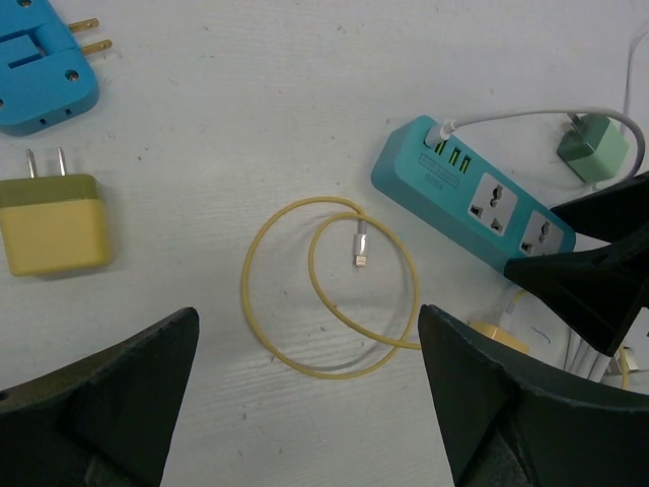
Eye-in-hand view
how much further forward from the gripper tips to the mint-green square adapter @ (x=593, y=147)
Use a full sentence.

Along where the gripper points, the separation between its tips and the mint-green square adapter @ (x=593, y=147) is 0.184 meters.

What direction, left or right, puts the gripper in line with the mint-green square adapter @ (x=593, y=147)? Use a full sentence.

In this image, the mint-green square adapter @ (x=593, y=147) sits on the gripper's right.

